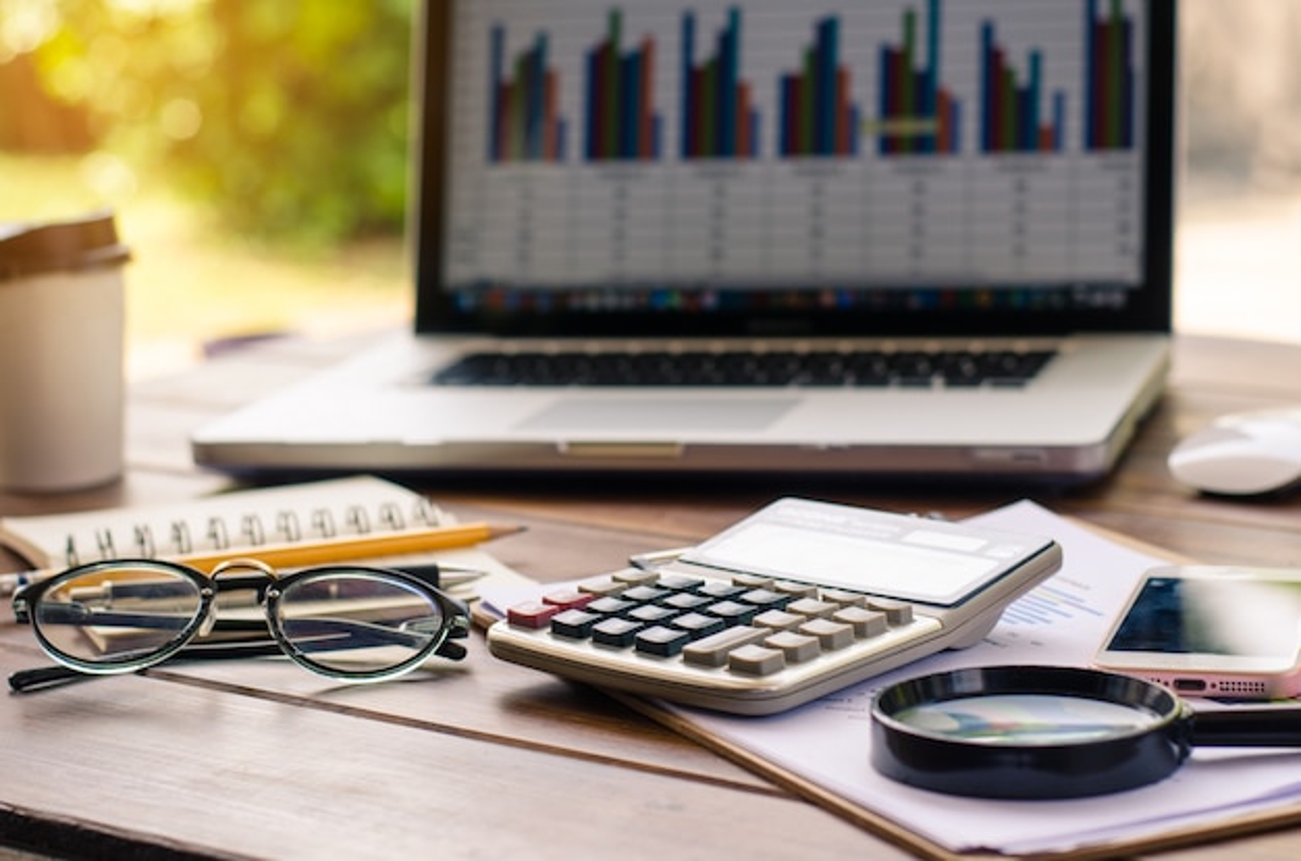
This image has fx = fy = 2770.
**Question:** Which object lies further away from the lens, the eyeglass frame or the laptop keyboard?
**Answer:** the laptop keyboard

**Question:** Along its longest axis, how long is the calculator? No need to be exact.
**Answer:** ~17 centimetres

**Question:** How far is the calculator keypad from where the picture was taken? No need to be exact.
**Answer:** ~80 centimetres

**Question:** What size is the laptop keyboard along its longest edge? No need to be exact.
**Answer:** ~26 centimetres

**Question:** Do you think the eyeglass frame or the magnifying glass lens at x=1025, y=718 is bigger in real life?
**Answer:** the eyeglass frame

